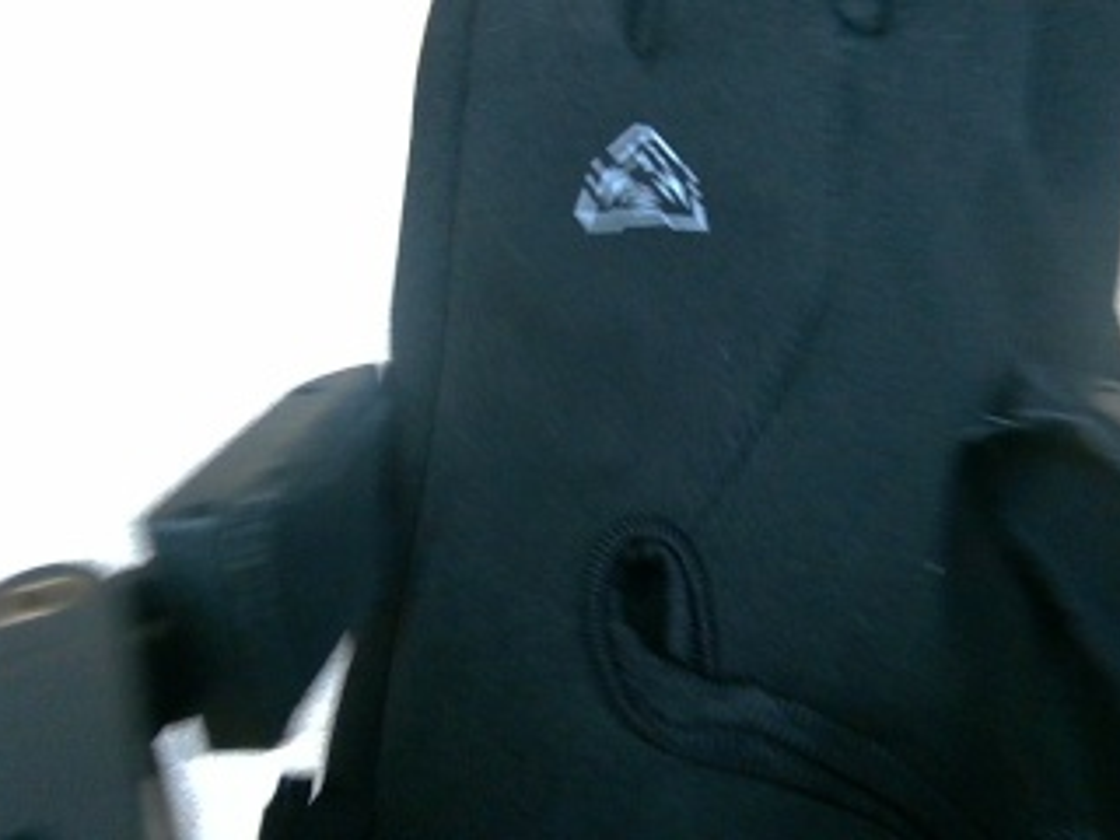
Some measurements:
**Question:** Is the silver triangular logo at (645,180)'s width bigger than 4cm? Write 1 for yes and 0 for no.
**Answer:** 0

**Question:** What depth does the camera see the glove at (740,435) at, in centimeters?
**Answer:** 11.9cm

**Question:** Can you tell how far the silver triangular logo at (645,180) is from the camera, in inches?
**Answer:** 5.0in

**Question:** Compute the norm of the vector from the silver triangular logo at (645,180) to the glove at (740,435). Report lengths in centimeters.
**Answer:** 4.6cm

